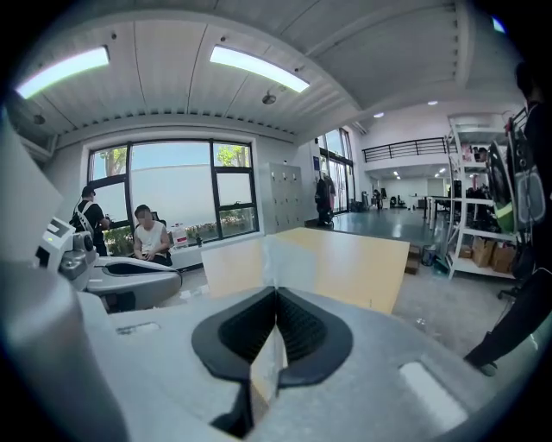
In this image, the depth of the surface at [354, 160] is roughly 4360 mm.
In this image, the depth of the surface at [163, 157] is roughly 1764 mm.
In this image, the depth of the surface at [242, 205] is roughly 2752 mm.
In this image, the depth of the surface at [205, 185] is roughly 2279 mm.
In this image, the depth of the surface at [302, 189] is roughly 2803 mm.
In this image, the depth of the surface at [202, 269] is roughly 2056 mm.
